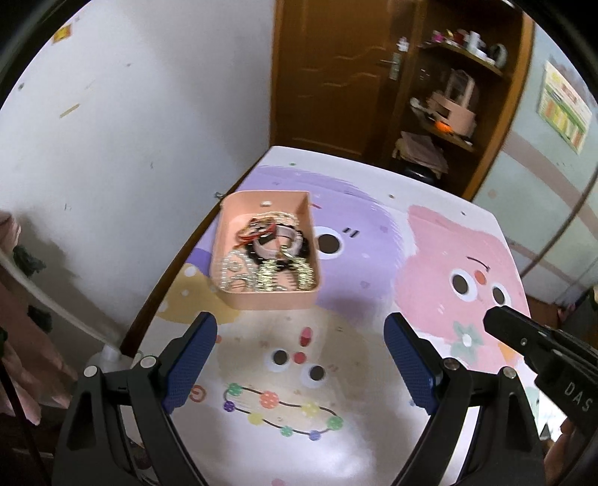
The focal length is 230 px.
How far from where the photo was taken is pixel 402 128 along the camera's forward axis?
1265 millimetres

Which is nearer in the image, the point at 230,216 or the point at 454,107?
the point at 230,216

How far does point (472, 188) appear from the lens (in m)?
0.807

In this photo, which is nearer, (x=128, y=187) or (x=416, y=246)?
(x=416, y=246)

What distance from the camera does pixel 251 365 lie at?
0.234m

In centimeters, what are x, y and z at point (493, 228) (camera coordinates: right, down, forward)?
(52.8, -6.9, 44.9)

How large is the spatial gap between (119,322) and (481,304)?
113.2 centimetres

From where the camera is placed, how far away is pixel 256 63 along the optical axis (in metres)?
1.003

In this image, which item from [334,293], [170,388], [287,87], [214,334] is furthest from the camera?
[287,87]

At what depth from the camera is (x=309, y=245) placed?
12.68 inches

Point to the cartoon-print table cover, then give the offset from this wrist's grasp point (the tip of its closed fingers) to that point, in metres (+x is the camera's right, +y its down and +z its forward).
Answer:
(373, 429), offset (0.086, 0.162, 0.061)

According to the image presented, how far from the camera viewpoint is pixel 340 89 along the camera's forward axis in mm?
1223

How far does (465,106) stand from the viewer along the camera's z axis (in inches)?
26.41

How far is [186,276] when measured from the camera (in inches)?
11.65

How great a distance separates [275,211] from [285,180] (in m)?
0.112

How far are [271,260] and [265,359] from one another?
4.88 inches

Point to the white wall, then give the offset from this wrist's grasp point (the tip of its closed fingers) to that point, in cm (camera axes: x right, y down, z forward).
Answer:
(130, 131), offset (-53.9, -43.4, 39.1)

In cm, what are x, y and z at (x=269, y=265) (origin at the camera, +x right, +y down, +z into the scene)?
(-3.5, 1.5, 29.2)

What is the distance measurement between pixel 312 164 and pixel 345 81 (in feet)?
3.814
